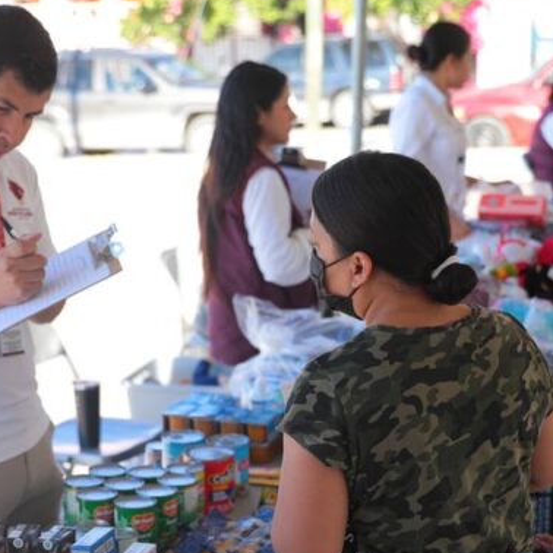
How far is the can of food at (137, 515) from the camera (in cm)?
253.3
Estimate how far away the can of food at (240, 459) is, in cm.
300.0
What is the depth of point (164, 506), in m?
2.598
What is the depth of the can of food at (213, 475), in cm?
282.4
